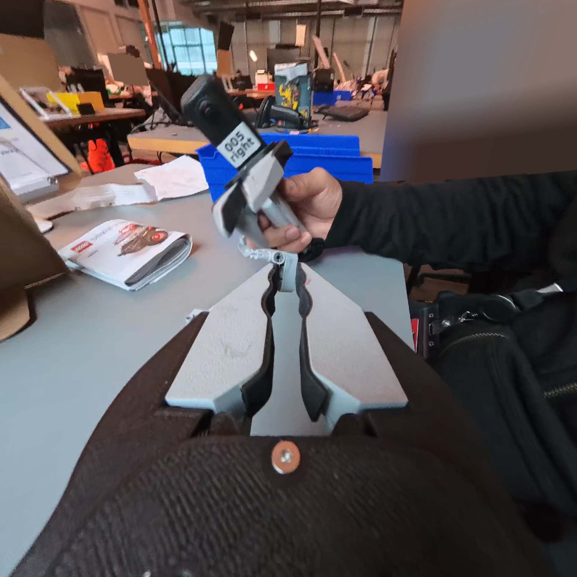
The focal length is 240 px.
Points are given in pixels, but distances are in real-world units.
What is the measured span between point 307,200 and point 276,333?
0.146m

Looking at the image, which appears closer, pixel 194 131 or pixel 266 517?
pixel 266 517

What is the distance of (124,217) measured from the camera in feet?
1.422

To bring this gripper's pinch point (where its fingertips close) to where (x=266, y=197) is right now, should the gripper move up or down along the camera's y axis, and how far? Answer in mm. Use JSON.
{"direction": "up", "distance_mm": 47}

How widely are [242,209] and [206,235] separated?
198 millimetres

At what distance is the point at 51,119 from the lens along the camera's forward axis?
136.7 cm

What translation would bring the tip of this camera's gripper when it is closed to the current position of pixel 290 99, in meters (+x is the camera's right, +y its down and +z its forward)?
(0.006, -0.607, 0.645)

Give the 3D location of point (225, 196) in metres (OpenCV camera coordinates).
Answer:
(-0.055, -0.080, 0.212)

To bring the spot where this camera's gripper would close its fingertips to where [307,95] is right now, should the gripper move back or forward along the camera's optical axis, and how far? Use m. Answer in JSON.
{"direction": "forward", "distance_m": 0.626}

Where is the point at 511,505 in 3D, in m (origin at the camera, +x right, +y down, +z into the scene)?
(0.043, 0.042, 0.047)

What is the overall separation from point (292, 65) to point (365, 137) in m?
0.318

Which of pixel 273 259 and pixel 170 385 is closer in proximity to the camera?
pixel 170 385

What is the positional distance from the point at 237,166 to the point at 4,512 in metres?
0.319

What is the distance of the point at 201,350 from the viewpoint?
0.259ft

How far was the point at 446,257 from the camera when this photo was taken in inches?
12.74

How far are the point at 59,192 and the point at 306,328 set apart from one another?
1.578 ft

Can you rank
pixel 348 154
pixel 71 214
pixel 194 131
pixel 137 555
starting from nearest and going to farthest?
1. pixel 137 555
2. pixel 71 214
3. pixel 348 154
4. pixel 194 131

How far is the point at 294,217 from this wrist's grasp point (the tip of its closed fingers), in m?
0.096

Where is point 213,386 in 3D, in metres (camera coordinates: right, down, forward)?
(-0.021, 0.027, 0.068)

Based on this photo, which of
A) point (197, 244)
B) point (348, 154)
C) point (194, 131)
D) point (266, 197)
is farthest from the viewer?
point (194, 131)

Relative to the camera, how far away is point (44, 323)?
0.240m

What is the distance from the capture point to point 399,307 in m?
0.260

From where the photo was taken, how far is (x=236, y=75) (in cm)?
415.8

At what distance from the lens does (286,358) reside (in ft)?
0.693

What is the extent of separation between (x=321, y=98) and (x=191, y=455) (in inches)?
118.66

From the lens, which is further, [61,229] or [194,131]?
[194,131]

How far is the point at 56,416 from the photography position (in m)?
0.172
